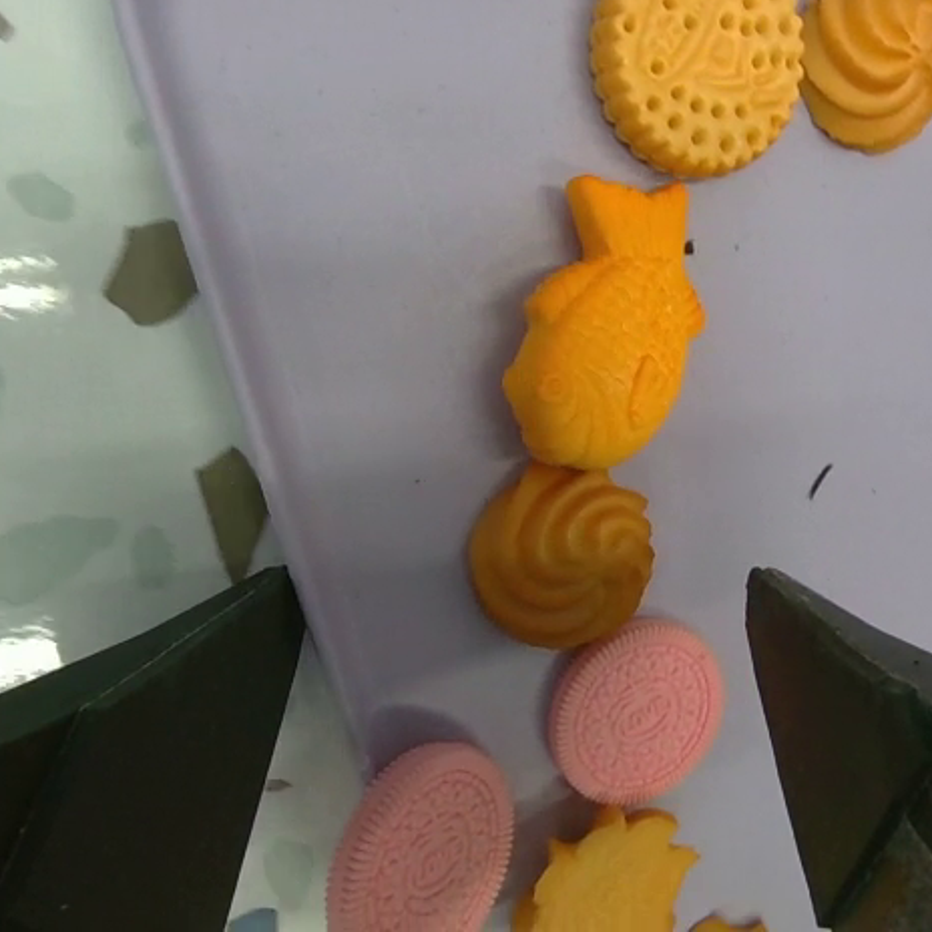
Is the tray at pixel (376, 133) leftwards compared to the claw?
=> Yes.
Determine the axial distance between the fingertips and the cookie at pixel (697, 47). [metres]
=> Depth-wise, along the approach, the cookie at pixel (697, 47) lies in front of the fingers by 0.085 metres.
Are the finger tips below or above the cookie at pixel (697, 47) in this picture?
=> The finger tips appear below the cookie at pixel (697, 47) in the picture.
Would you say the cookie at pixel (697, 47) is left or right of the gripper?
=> The cookie at pixel (697, 47) is positioned to the gripper's right.
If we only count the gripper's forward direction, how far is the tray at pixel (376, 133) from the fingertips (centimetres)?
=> The approach-axis offset between the TCP and the tray at pixel (376, 133) is 5.9 centimetres.
